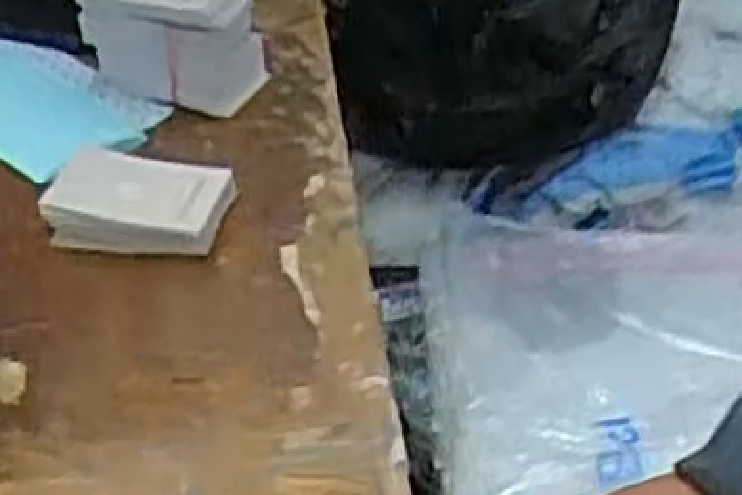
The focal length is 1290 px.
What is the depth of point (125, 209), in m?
0.640
